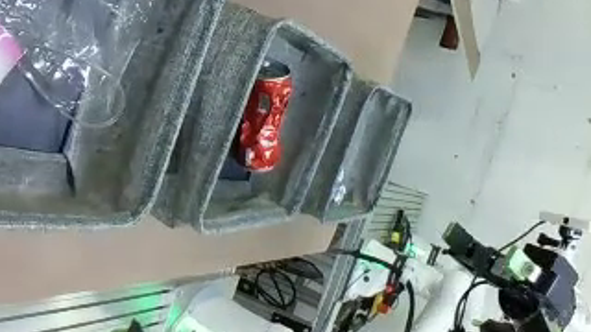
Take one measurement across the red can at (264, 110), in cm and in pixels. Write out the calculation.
Actual span ≈ 12.9 cm
Opposite edges: (253, 170), (274, 61)
Apparent span = √((274 − 253)² + (170 − 61)²) = 111 px
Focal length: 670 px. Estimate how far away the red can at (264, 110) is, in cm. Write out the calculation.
Depth = focal length × actual span / apparent span = 670 × 12.9 / 111 = 77.9 cm
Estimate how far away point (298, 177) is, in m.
0.867
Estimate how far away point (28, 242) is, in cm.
52.9
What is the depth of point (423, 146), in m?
3.875
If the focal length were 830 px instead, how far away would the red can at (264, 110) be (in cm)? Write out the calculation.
Depth = focal length × actual span / apparent span = 830 × 12.9 / 111 = 96.5 cm
